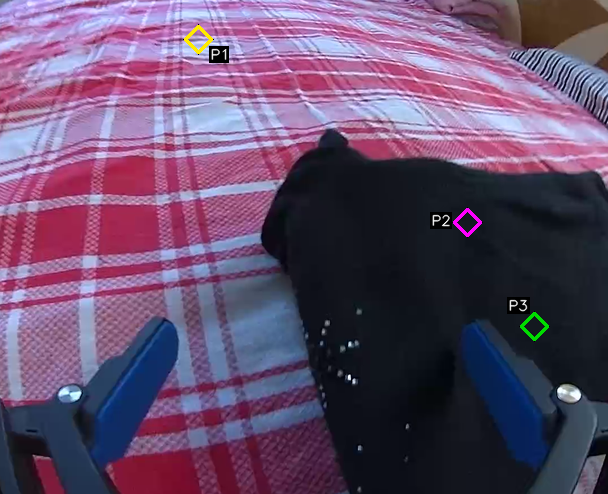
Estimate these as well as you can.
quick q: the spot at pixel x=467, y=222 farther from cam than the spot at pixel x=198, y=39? no
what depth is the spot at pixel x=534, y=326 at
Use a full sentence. The depth at the spot at pixel x=534, y=326 is 122 millimetres.
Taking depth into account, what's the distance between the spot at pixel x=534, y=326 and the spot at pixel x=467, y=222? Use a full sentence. A string stretched from the spot at pixel x=534, y=326 to the spot at pixel x=467, y=222 would measure 57 millimetres.
